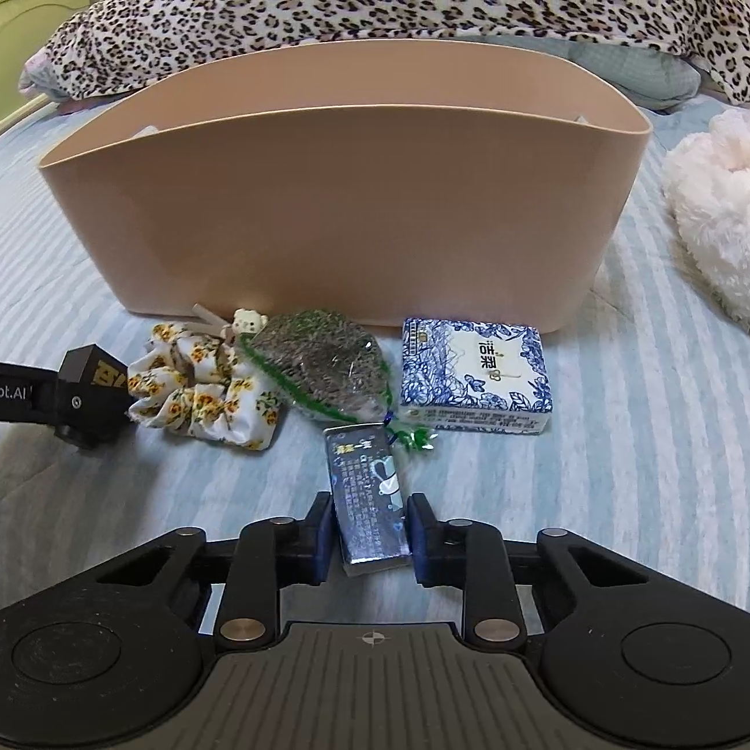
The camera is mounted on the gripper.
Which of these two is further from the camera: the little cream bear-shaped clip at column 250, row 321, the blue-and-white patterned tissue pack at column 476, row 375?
the little cream bear-shaped clip
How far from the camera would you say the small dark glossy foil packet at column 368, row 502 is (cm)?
12.6 cm
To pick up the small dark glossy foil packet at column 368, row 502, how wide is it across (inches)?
0.8 in
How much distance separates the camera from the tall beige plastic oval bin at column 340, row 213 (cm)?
14.9 cm
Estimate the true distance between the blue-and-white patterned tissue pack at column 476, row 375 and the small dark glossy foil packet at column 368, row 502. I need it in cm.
7.4 cm
